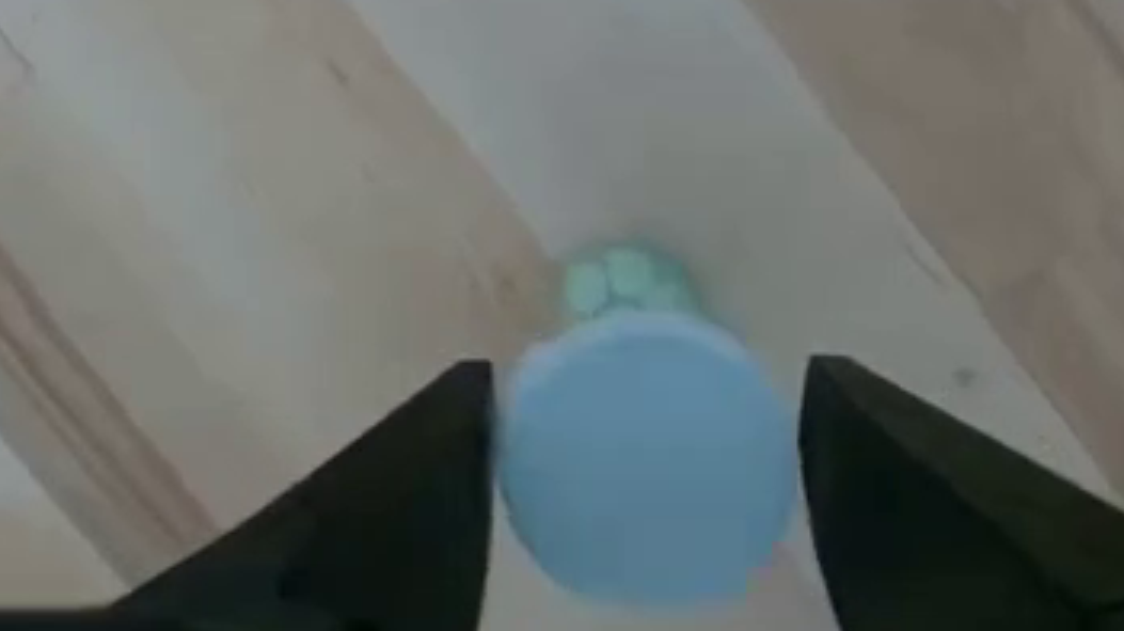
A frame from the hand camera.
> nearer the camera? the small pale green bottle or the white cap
The white cap.
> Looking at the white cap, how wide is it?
2.7 centimeters.
